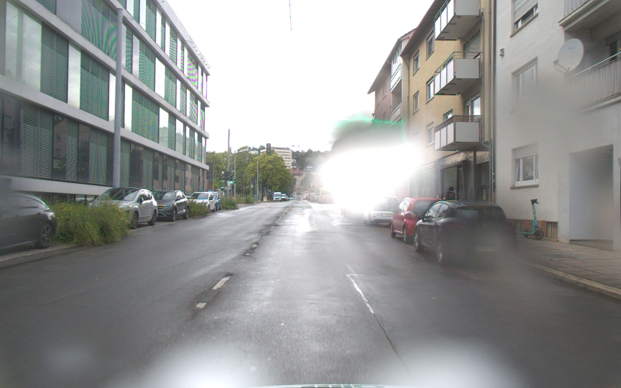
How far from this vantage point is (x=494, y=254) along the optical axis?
11535 millimetres

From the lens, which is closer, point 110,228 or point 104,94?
point 110,228

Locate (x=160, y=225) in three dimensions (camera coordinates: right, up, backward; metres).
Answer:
(-7.33, -1.57, -24.66)

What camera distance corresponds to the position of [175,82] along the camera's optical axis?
4696cm

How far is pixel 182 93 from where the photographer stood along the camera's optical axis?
49.5 metres

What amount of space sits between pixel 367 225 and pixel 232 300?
19139 millimetres

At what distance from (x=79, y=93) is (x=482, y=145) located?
66.2ft

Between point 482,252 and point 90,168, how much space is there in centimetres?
2333

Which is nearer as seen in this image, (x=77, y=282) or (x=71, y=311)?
(x=71, y=311)

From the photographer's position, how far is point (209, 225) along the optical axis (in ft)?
81.5

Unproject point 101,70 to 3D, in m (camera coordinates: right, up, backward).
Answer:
(-12.26, 6.58, -29.84)

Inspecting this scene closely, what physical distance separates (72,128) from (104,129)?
345 cm

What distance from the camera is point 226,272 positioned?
399 inches

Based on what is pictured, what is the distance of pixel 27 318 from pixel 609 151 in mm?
14486

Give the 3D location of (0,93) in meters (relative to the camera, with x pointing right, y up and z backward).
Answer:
(-12.04, 3.53, -19.98)

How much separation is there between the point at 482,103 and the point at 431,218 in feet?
36.3

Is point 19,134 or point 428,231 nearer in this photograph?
point 428,231

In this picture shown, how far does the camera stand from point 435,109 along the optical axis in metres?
31.3

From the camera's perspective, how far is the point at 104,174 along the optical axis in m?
30.5

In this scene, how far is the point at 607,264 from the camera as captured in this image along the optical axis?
1107 cm

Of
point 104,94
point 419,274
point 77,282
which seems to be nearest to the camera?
point 77,282

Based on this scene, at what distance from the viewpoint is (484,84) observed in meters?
22.9

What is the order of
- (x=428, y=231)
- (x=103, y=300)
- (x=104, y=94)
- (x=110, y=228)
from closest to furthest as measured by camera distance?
(x=103, y=300), (x=428, y=231), (x=110, y=228), (x=104, y=94)
